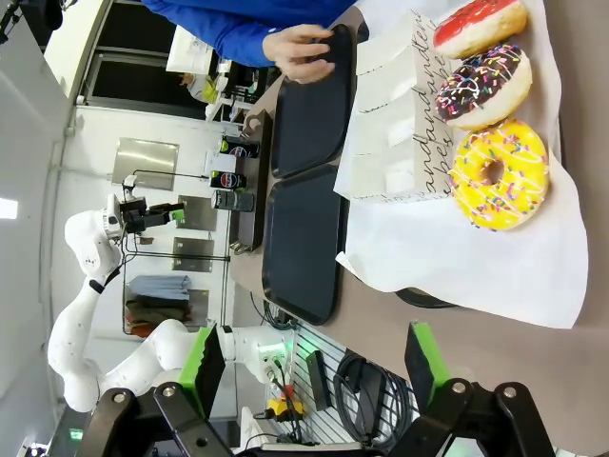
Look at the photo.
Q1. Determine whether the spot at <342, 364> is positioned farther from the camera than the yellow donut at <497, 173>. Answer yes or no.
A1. Yes

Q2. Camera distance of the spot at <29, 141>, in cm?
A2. Roughly 243.9 centimeters.

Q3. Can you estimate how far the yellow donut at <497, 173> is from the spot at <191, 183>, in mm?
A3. Around 3993 millimeters.

